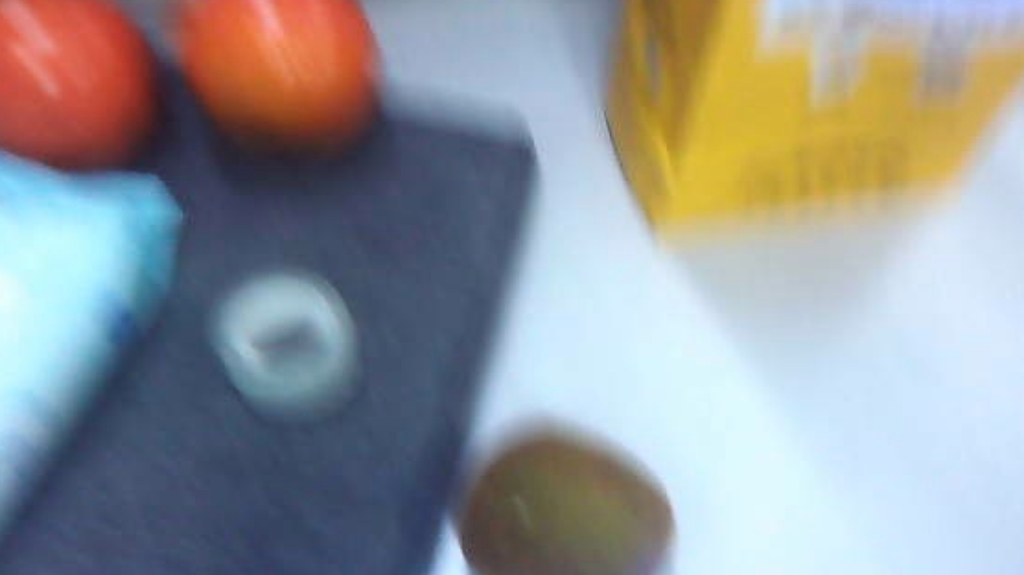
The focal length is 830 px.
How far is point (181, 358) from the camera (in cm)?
30.5
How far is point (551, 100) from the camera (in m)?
0.419
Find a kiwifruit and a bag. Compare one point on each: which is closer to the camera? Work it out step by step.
Kiwifruit: at (568, 516), depth: about 25.5 cm
Bag: at (851, 52), depth: about 30.1 cm
Depths: 25.5 < 30.1
Closer to the camera: kiwifruit
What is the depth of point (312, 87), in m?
0.329
